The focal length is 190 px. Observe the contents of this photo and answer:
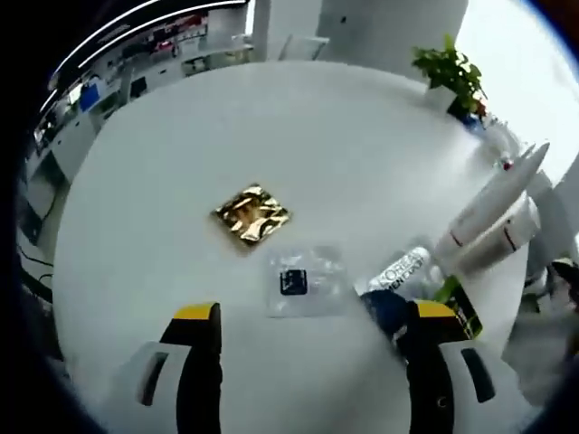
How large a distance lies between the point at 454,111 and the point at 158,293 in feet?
3.935

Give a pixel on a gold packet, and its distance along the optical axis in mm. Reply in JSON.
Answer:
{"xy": [251, 215], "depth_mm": 189}

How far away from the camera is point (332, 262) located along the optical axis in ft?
0.569

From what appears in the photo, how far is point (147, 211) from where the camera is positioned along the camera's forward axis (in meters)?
0.173

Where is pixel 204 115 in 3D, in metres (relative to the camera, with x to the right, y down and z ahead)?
(-0.211, -0.217, 0.302)

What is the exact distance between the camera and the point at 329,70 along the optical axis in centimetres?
61.4

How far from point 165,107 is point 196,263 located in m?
0.485

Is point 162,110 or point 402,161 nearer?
point 402,161

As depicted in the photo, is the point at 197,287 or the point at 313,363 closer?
the point at 313,363

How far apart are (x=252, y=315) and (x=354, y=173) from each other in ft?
0.678

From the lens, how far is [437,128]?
44.1 cm

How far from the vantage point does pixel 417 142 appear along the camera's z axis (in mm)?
341

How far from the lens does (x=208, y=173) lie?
21.5 centimetres

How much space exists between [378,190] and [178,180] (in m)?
0.262

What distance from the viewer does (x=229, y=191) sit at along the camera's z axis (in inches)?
8.00

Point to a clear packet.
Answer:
(302,282)

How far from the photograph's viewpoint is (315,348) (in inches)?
5.11

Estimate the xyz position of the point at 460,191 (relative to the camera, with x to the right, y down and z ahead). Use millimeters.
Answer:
(289, -59, 275)

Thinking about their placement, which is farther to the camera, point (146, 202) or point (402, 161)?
point (402, 161)
